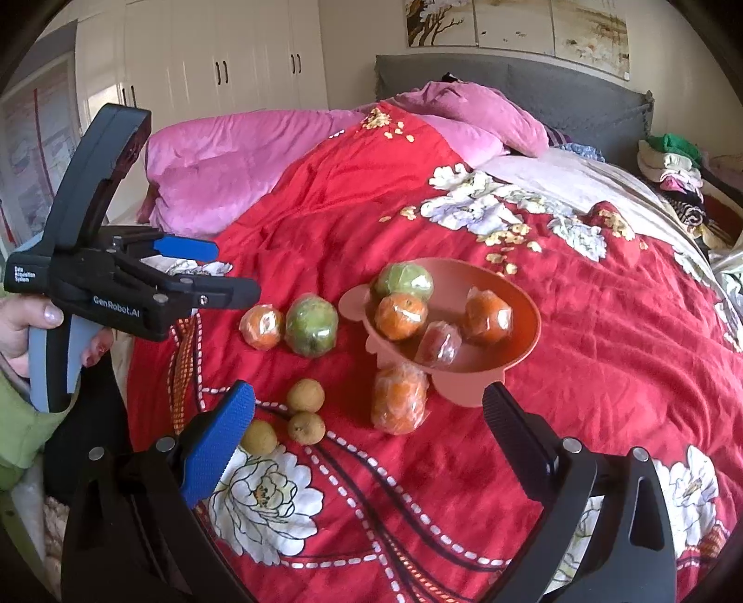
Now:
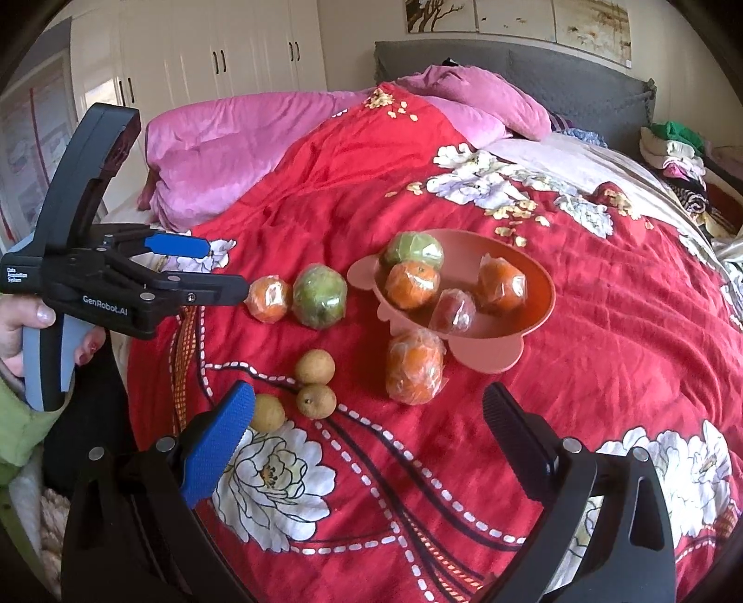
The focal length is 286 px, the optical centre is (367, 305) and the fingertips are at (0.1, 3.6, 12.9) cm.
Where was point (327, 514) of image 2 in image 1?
[314, 532]
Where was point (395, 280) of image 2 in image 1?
[384, 313]
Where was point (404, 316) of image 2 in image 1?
[391, 348]
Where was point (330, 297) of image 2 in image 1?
[321, 328]
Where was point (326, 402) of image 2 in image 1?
[315, 430]
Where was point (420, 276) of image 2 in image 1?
[407, 309]
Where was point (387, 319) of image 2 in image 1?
[375, 352]
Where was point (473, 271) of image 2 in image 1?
[461, 302]
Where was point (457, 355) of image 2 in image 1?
[439, 388]
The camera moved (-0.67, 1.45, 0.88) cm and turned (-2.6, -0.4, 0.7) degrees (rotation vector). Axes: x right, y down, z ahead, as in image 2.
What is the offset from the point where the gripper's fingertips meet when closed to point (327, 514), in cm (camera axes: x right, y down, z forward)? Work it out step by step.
Match in image 1: (314, 532)
Lens distortion: too large to triangulate
Estimated depth ~ 12.3 cm
Right of the camera ~ -2.2 cm
Down from the camera ~ 11.3 cm
From the fingertips = (right, down, depth) - fingertips = (-2.2, 11.3, 12.3) - (0.1, 3.6, 12.9) = (-2.3, 7.7, -0.6) cm
Is that point where the fingertips would close? no
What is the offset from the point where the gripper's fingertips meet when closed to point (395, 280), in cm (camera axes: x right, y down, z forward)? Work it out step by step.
Match in image 1: (384, 313)
Lens distortion: small
Without the rotation = (384, 313) rotated by (2.6, 0.4, -0.7) degrees = (386, 300)
Parallax in y = 300 - 280 = 20 px
Pixels from centre = 300 - 305 = -5 px
Depth = (focal length * move down - pixels from centre * move ahead) / parallax = (286 * 1.45 - (-5) * 0.88) / 20 = (414.7 - (-4.4)) / 20 = 419.1 / 20 = 21.0 cm
Right of the camera = (x - centre x) * depth / focal length = (395 - 367) * 21.0 / 286 = 2.1 cm
Down from the camera = (y - centre y) * depth / focal length = (280 - 305) * 21.0 / 286 = -1.8 cm
From the fingertips = (right, down, depth) - fingertips = (2.1, -1.8, 21.0) - (0.1, 3.6, 12.9) = (2.0, -5.4, 8.1) cm
Is that point where the fingertips would close? no
